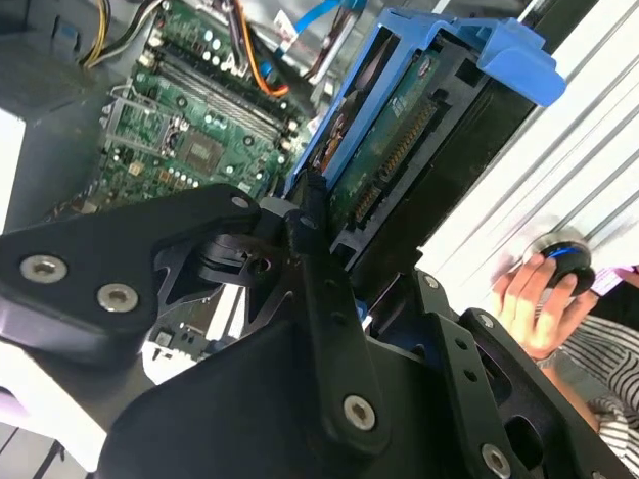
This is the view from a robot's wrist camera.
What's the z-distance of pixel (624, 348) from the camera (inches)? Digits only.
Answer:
28
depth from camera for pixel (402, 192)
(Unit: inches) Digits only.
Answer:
5
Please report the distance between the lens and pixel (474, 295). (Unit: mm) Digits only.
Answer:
534
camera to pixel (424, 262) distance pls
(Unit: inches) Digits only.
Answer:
20
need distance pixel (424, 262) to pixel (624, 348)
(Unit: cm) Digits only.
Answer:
50
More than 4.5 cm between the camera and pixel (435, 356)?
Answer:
Yes
